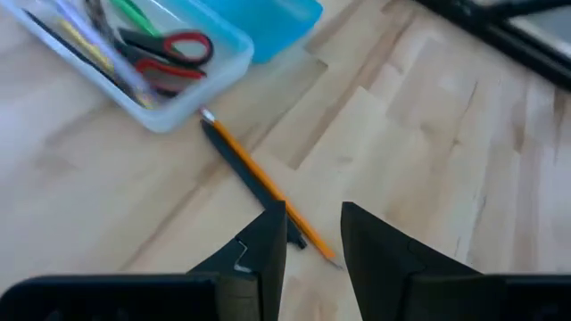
From the viewpoint of this photo, the pencil near [258, 171] is 26.2cm away.
